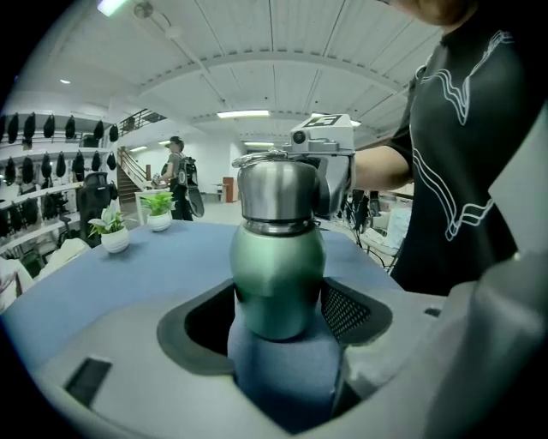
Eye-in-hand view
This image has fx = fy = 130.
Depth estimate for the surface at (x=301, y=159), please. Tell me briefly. Maybe 17 centimeters.
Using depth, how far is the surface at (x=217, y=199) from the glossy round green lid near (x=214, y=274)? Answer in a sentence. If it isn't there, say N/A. N/A
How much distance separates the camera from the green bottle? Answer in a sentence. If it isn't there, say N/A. It's roughly 9 centimeters from the lens.
